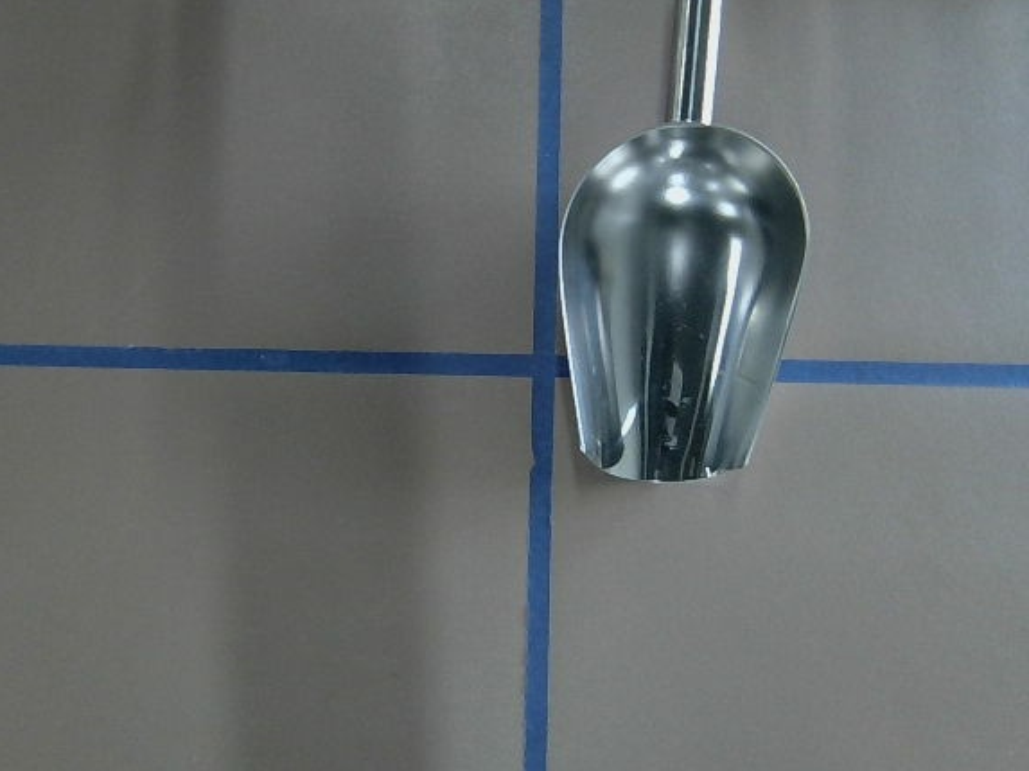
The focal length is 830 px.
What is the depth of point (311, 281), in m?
0.378
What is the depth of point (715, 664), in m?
0.361
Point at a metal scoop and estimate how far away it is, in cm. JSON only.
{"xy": [683, 227], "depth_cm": 32.8}
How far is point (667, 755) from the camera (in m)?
0.361
